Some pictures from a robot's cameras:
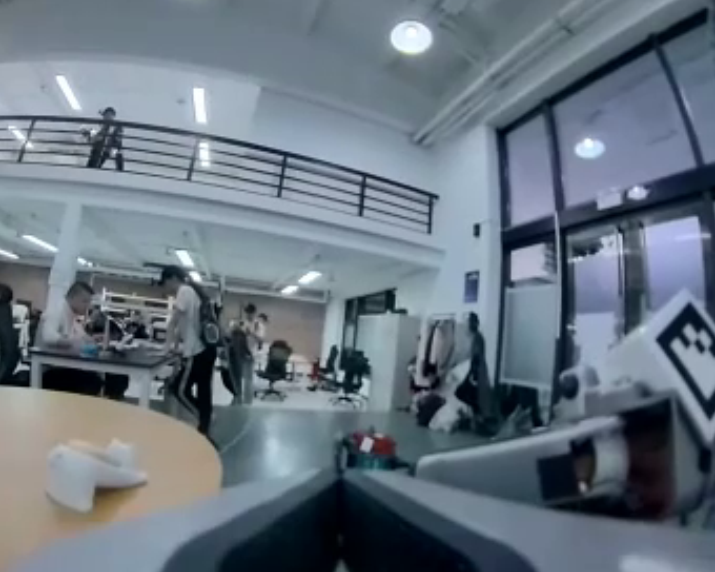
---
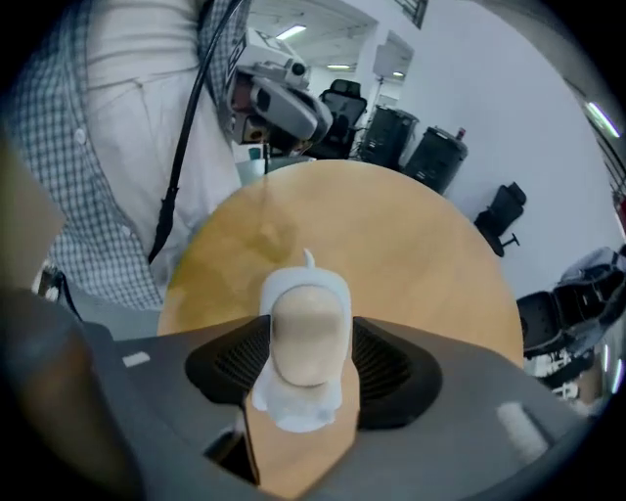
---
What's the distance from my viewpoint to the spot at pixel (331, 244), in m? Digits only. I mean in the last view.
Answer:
0.24
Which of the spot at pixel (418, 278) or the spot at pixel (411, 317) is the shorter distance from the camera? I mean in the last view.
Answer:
spot at pixel (411, 317)
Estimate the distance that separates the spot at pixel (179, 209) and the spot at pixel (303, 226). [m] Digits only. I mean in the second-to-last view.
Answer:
1.54
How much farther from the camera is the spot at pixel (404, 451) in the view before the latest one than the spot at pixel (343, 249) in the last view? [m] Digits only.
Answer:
2.61
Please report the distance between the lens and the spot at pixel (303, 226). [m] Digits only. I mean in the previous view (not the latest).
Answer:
3.99
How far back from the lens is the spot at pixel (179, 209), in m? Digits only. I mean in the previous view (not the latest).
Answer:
3.35
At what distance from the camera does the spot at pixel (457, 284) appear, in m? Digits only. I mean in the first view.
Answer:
4.40
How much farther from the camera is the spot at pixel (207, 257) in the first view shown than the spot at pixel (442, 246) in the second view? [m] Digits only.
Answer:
4.88
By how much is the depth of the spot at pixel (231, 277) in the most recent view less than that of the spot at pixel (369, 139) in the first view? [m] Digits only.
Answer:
4.74
